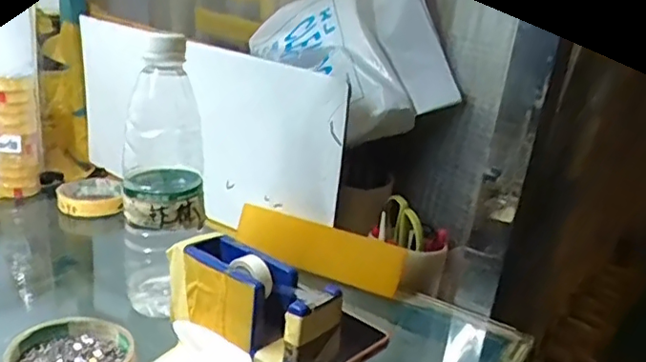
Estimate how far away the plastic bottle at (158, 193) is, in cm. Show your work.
Edges: (158, 33), (167, 317)
Actual size: about 22.6 cm
Size in pixels = sqrt((167 - 158)^2 + (317 - 33)^2) = 284 px
Focal length: about 590 px
Distance from the camera = focal length * actual size / size in pixels = 590 * 22.6 / 284 = 47.0 cm
